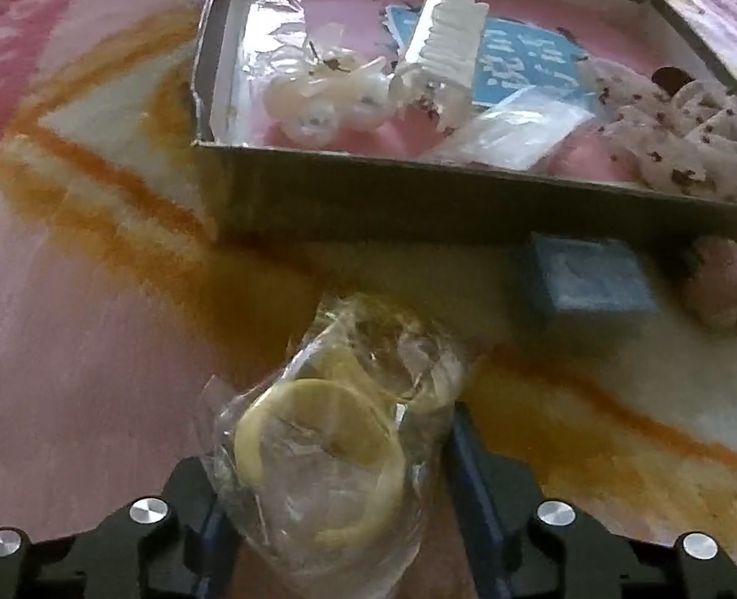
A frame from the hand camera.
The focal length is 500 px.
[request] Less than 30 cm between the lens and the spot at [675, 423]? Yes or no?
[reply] yes
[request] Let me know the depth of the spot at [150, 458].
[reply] roughly 11.4 cm
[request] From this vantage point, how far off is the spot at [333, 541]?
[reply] roughly 8.1 cm
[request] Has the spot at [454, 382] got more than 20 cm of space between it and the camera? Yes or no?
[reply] no
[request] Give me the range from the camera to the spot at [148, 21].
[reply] roughly 20.6 cm
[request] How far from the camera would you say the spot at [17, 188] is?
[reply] roughly 14.9 cm
